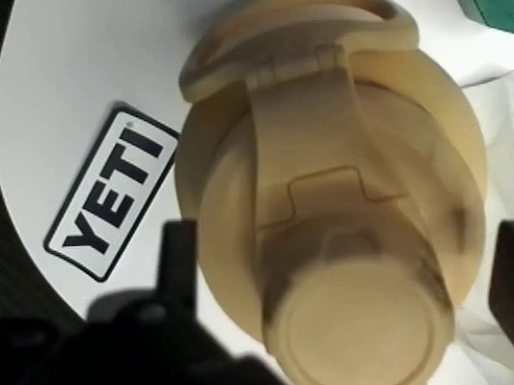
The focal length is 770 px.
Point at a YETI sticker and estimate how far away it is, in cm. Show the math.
Position in the image: (129, 160)
Opposite edges: (78, 173), (144, 211)
Size in pixels = √((144 − 78)² + (211 − 173)²) = 76 px
Physical size ≈ 4.4 cm
Depth = focal length × physical size / size in pixels = 770 × 4.4 / 76 = 44.6 cm
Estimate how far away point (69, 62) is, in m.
0.418
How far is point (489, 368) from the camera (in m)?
0.426
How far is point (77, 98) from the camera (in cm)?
42.5
